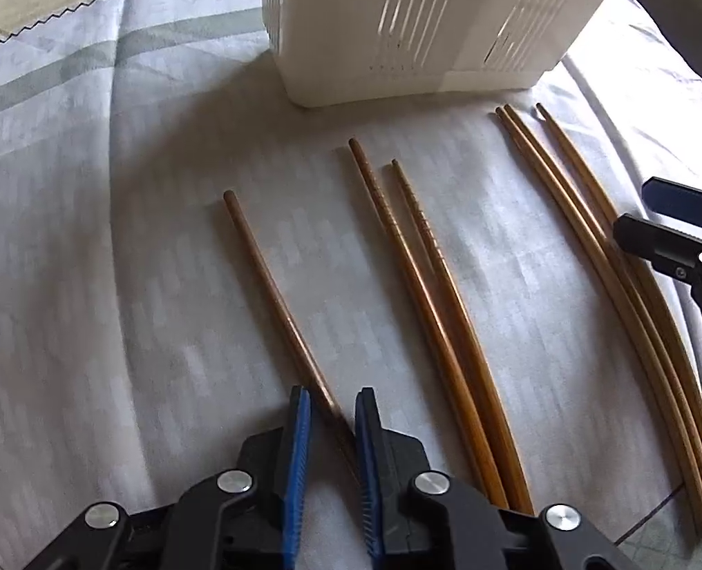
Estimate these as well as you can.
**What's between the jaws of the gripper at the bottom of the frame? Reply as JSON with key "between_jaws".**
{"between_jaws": "chopstick"}

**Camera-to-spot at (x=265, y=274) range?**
5.5 inches

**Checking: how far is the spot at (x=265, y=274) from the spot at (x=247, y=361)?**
1.1 inches

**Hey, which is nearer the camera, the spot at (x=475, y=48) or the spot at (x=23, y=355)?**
The spot at (x=23, y=355)

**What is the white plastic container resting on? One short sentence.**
The white container is resting on a pale cloth.

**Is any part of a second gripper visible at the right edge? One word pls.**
Yes

